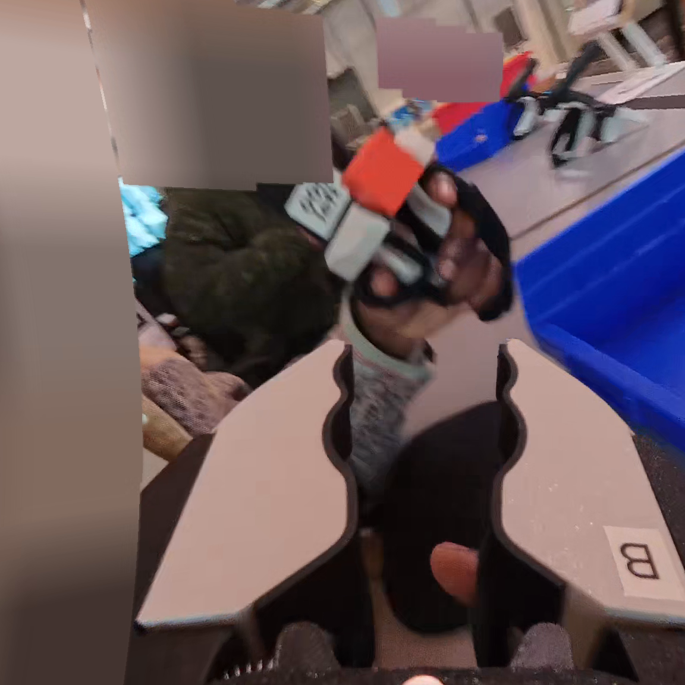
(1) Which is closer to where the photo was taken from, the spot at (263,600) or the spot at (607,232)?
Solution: spot at (263,600)
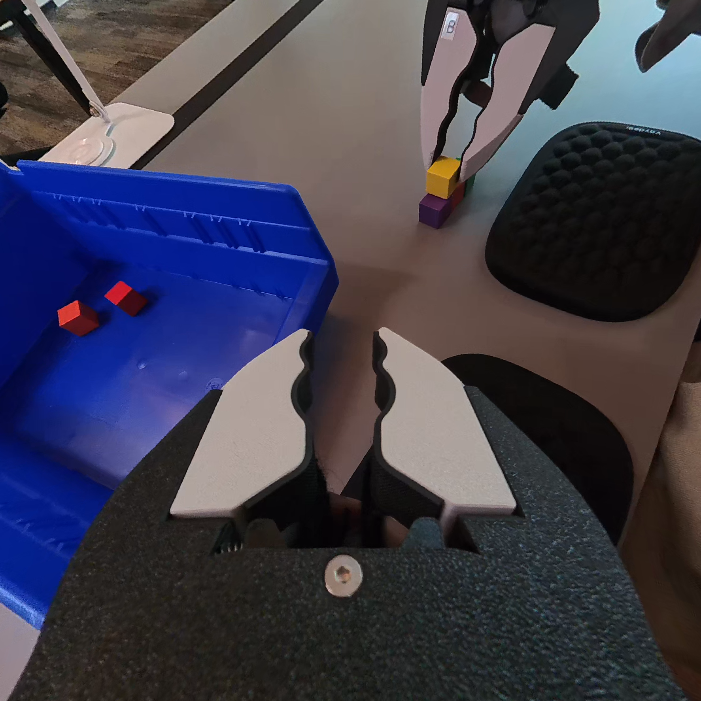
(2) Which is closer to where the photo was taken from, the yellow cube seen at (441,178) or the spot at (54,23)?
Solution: yellow cube seen at (441,178)
